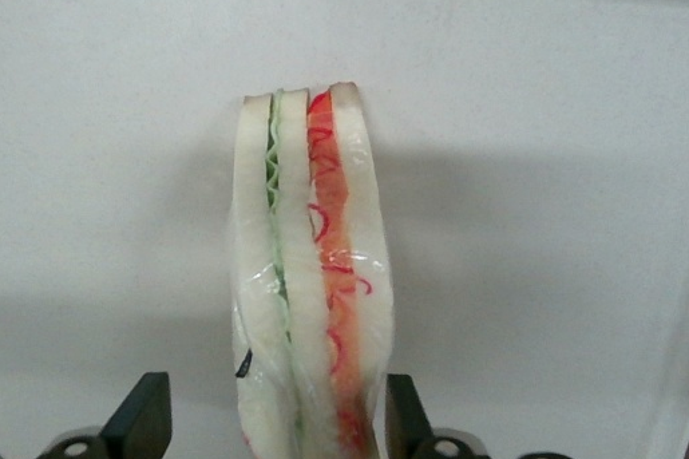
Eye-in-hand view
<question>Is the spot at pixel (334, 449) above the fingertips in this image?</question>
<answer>No.</answer>
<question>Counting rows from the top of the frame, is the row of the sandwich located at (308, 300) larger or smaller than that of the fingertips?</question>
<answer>Smaller.</answer>
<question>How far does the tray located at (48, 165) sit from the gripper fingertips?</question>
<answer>Roughly 13.5 cm.</answer>
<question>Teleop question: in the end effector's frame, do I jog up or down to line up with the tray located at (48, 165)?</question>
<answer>Up.</answer>
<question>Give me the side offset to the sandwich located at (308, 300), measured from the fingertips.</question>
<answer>0.9 cm right.</answer>
